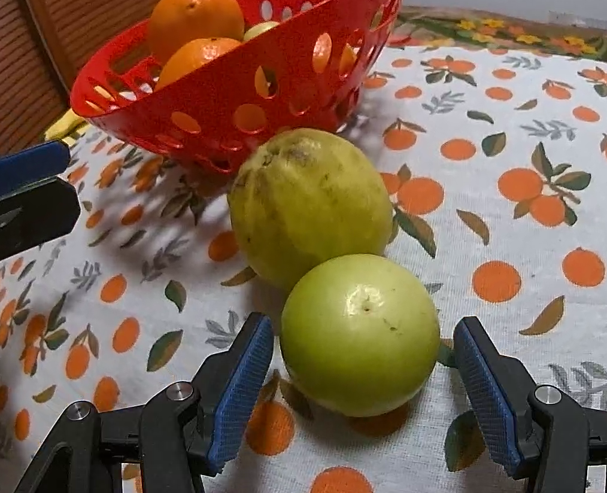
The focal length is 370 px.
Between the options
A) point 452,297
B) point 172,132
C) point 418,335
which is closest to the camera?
point 418,335

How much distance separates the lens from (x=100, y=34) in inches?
30.39

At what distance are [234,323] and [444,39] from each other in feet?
3.69

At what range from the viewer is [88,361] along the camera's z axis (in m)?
0.17

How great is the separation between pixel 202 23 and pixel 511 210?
0.744 feet

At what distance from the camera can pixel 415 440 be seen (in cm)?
10.9

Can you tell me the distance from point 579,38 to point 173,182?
127.8 cm

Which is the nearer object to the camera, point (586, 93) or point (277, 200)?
point (277, 200)

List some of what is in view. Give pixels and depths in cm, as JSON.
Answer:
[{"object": "smaller green apple", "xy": [361, 333], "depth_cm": 9.1}, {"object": "red perforated basket", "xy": [230, 92], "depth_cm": 14.3}, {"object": "larger yellow-green guava", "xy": [307, 201], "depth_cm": 11.8}]

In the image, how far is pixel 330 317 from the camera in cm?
9.6

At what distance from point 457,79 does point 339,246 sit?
208 mm

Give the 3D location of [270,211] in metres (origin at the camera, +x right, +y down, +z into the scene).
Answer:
(-0.011, -0.011, 0.120)

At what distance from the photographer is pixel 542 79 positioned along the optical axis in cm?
22.0

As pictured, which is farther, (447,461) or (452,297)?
(452,297)

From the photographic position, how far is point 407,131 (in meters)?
0.22

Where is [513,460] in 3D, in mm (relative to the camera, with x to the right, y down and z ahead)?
(41, 46, 58)

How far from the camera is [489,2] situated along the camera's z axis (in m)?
1.49

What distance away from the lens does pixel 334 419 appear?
0.12 m
